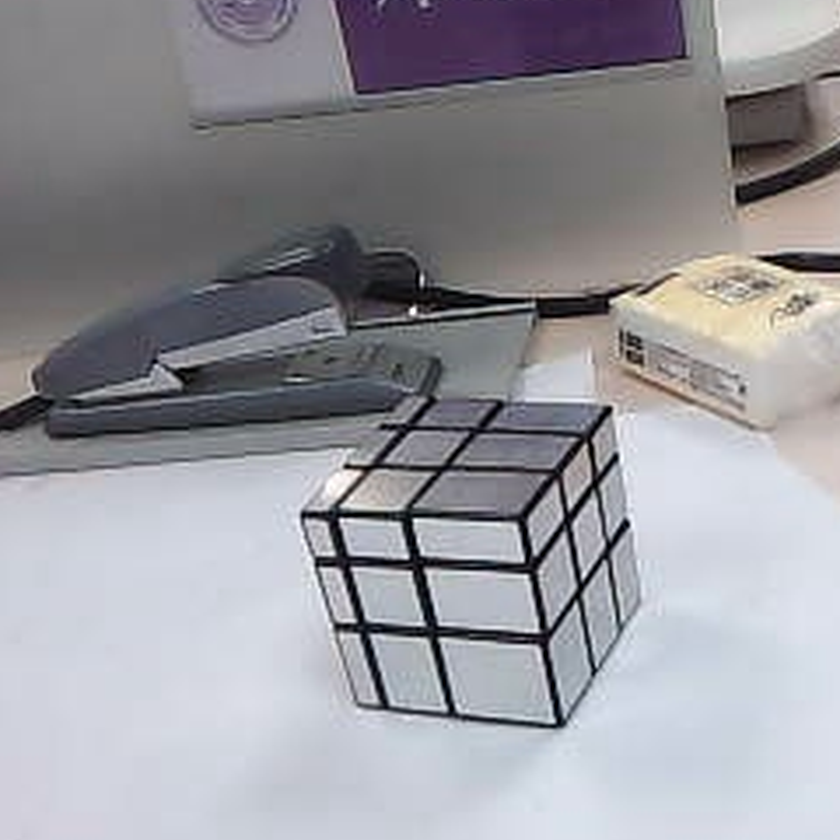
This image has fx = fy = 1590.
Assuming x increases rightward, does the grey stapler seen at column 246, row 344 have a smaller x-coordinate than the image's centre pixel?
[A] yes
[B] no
[A] yes
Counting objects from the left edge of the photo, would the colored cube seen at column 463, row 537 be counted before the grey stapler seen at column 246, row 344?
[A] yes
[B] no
[B] no
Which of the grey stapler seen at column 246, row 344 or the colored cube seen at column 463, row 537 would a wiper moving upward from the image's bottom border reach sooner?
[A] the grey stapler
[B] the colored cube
[B] the colored cube
